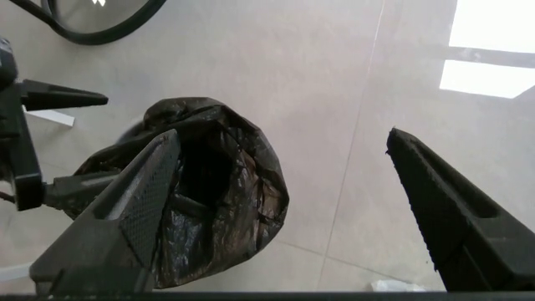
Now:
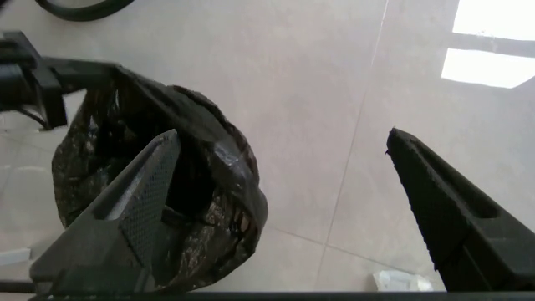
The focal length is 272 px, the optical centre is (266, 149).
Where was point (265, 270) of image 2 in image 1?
[267, 281]
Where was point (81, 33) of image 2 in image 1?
[92, 56]
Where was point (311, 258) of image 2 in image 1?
[311, 269]
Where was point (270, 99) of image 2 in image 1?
[270, 115]
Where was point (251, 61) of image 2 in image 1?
[251, 80]
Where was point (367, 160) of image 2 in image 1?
[363, 173]
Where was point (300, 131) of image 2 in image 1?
[299, 146]
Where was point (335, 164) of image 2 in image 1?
[333, 177]
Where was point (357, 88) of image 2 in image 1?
[352, 104]
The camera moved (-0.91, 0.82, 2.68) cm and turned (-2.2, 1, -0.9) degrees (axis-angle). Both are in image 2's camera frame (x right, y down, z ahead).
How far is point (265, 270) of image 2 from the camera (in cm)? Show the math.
In image 1: (267, 281)
Lens distortion: small
Without the rotation = (267, 281) rotated by (2.2, -1, 0.9) degrees = (260, 268)
Parallax in x = 260 - 265 = -5 px, too small to triangulate
Depth by eye ≈ 52.2 cm
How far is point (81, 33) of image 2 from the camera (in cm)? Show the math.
In image 1: (92, 56)
Lens distortion: small
Without the rotation = (92, 56) rotated by (2.2, -1, 0.9) degrees = (84, 40)
Parallax in y = 40 - 33 = 7 px, too small to triangulate
Depth by eye ≈ 66.6 cm
